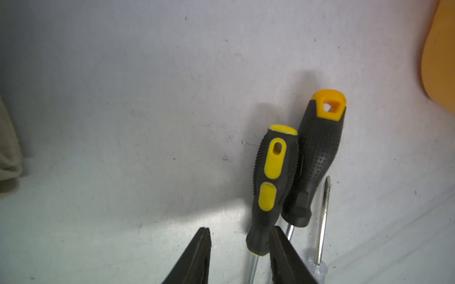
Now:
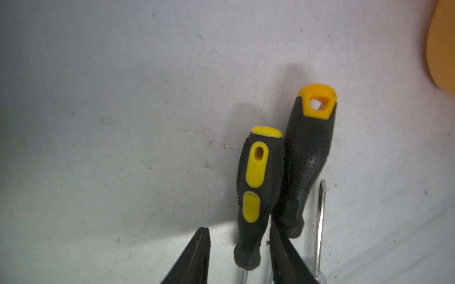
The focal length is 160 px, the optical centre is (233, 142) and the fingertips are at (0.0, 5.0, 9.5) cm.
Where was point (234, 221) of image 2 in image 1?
[247, 211]
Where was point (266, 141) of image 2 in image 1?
[284, 137]
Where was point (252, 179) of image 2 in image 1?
[270, 171]
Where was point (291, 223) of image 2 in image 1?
[300, 213]
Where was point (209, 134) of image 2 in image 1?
[229, 130]
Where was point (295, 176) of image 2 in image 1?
[307, 170]
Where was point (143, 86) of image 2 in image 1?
[172, 82]
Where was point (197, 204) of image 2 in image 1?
[215, 194]
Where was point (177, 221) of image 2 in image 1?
[195, 209]
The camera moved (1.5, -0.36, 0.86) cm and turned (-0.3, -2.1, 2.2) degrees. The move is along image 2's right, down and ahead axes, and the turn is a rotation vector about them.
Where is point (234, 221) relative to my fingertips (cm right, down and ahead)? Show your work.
Match in image 1: (247, 211)
Lens distortion: small
Without the rotation = (247, 211) rotated by (0.3, 2.1, -2.2) degrees = (256, 210)
Disparity in x = 256 - 234 = 22 px
Pixels from centre = 256 - 233 = 23 px
Depth = (focal length * move right - pixels from centre * move ahead) / disparity = (160 * 1.5 - 23 * 0.86) / 22 = (240 - 19.78) / 22 = 220.22 / 22 = 10.0 cm
Right of the camera ≈ 0.0 cm
Down from the camera ≈ 4.7 cm
Offset = (right, down, depth) - fingertips = (0.0, 4.7, 10.0) - (0.0, 5.0, 9.5) = (0.0, -0.3, 0.5) cm
If I closed now, would that point be between the fingertips? maybe
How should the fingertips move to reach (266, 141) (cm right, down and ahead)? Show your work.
Match in image 1: (284, 137)
Lens distortion: small
Without the rotation = (284, 137) rotated by (0.3, 2.1, -2.2) degrees = (290, 134)
Disparity in x = 290 - 266 = 24 px
Pixels from centre = 290 - 233 = 57 px
Depth = (focal length * move right - pixels from centre * move ahead) / disparity = (160 * 1.5 - 57 * 0.86) / 24 = (240 - 49.02) / 24 = 190.98 / 24 = 8.0 cm
Right of the camera = (x - centre x) * depth / focal length = (266 - 233) * 8.0 / 160 = 1.6 cm
Down from the camera = (y - centre y) * depth / focal length = (141 - 142) * 8.0 / 160 = -0.1 cm
Offset = (right, down, depth) - fingertips = (1.6, -0.1, 8.0) - (0.0, 5.0, 9.5) = (1.6, -5.1, -1.5) cm
If I closed now, would that point be between the fingertips? no
